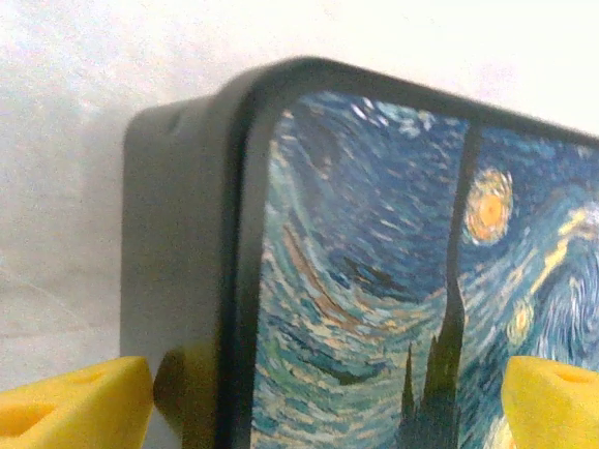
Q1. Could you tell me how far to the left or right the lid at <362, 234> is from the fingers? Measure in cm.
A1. Should be 0.6 cm right.

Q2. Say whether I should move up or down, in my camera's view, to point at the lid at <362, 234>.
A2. I'd say up.

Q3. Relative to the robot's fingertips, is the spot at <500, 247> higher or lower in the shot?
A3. In the shot, the spot at <500, 247> appears higher than the robot's fingertips.

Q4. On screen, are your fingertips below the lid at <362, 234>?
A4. Yes.

